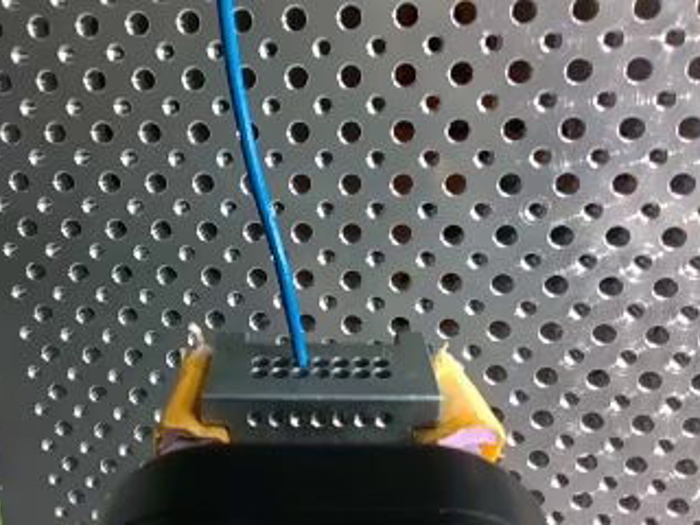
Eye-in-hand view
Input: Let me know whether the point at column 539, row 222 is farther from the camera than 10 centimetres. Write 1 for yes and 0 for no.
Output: 1
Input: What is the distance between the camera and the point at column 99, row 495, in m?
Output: 0.321 metres
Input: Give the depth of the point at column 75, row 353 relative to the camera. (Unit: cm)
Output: 29.6 centimetres
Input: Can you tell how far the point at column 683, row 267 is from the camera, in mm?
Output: 259 millimetres
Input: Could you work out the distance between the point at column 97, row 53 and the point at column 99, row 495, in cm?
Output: 21.1 centimetres
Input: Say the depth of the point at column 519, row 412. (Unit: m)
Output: 0.285 metres
